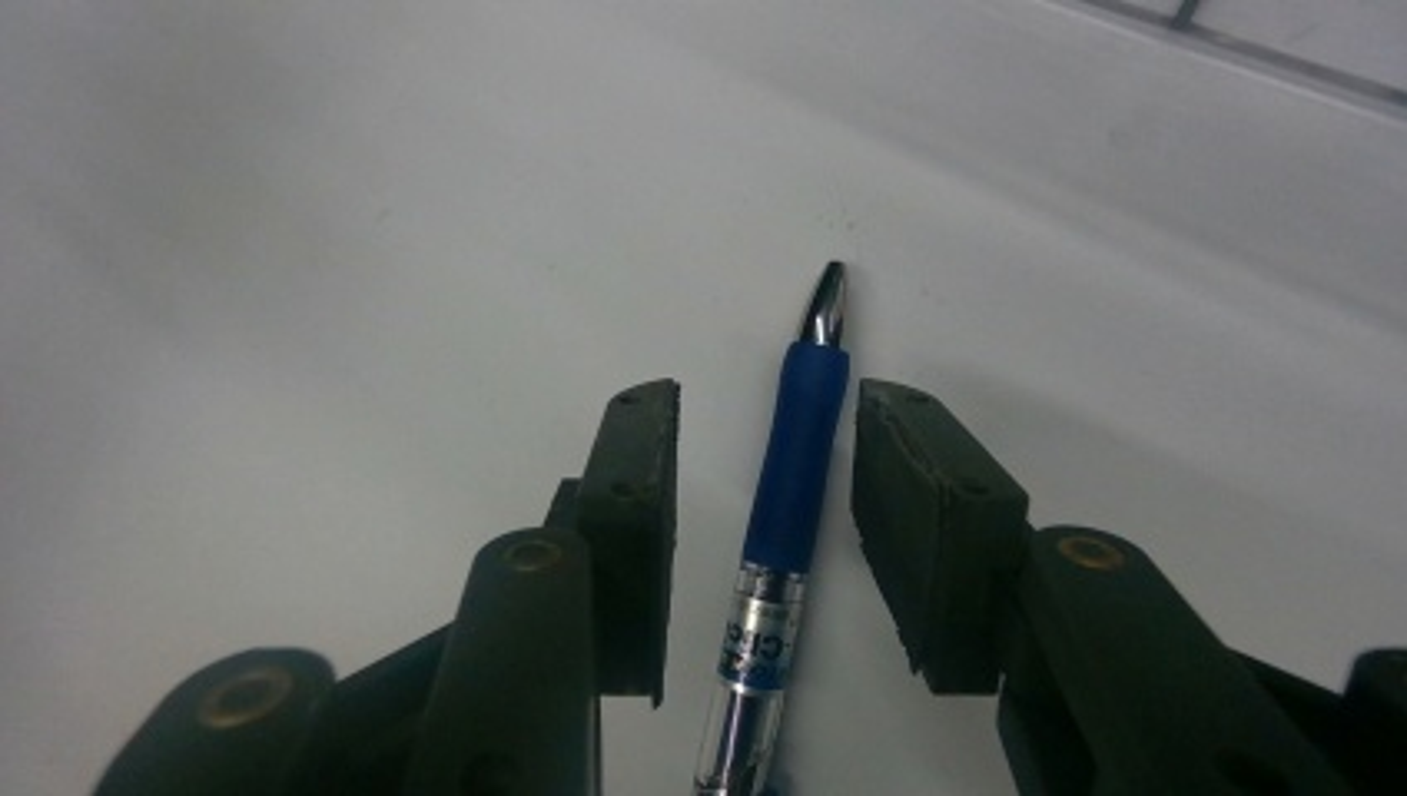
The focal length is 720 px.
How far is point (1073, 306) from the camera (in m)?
0.12
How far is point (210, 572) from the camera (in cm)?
16.6
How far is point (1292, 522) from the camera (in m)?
0.11
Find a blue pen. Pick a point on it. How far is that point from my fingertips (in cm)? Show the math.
Where the fingertips would meet: at (759, 438), depth ≈ 11.2 cm
Blue pen: at (798, 482), depth ≈ 12.1 cm
Ahead = object depth - fingertip depth = 12.1 - 11.2 = 0.9 cm
Right of the fingertips ≈ 0.7 cm
Down from the fingertips ≈ 0.8 cm
Total distance = sqrt(ahead^2 + right^2 + down^2) = sqrt(0.9^2 + 0.7^2 + 0.8^2) = 1.4 cm
